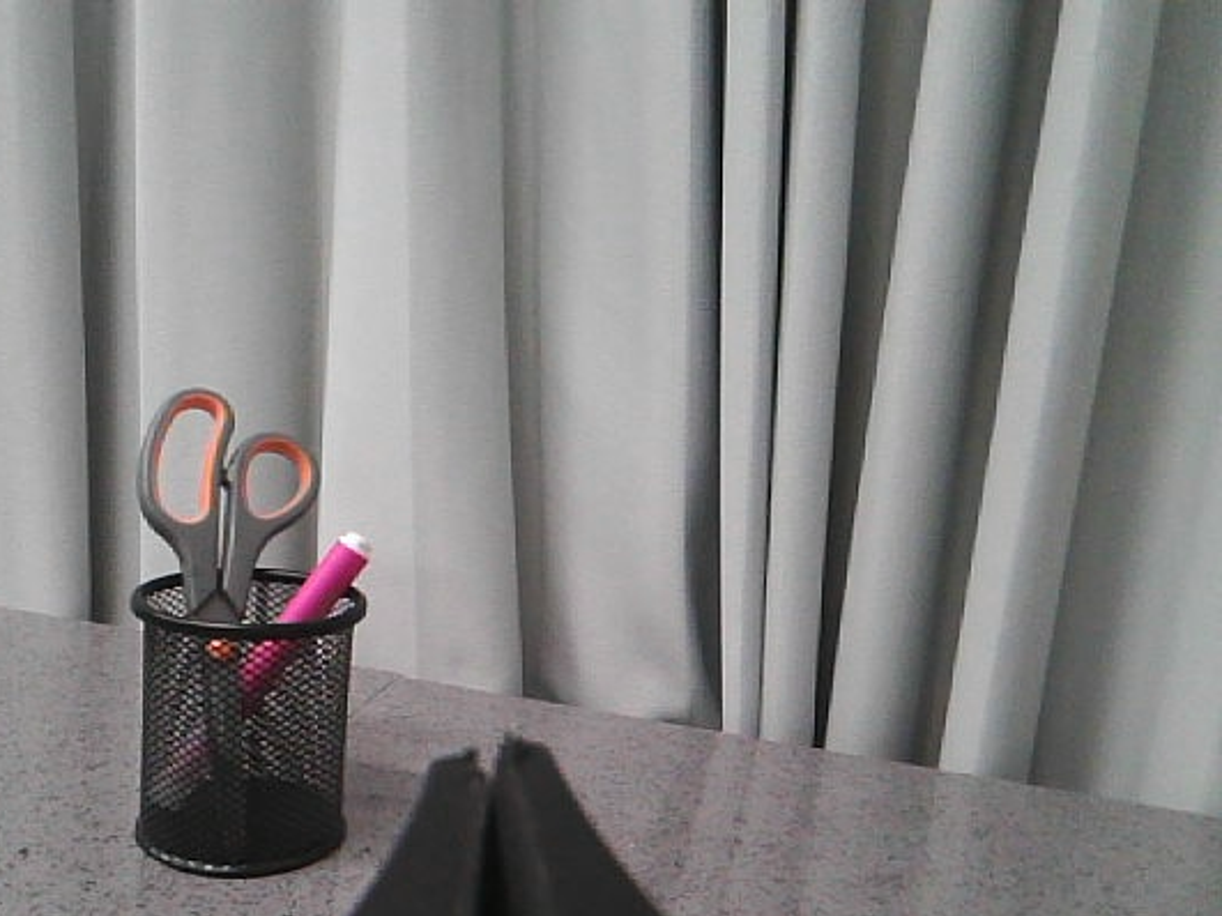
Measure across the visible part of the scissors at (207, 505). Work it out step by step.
True size ≈ 6.1 cm
Opposite edges: (140, 464), (265, 542)
Size in the image = √((265 - 140)² + (542 - 464)²) = 147 px
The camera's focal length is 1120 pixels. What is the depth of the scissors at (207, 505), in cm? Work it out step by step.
Distance from the camera = focal length × true size / size in the image = 1120 × 6.1 / 147 = 46.5 cm
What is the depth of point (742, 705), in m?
0.638
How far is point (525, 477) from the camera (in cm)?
66.8
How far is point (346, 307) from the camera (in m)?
0.656
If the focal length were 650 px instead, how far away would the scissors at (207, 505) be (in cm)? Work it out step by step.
Distance from the camera = focal length × true size / size in the image = 650 × 6.1 / 147 = 27.0 cm
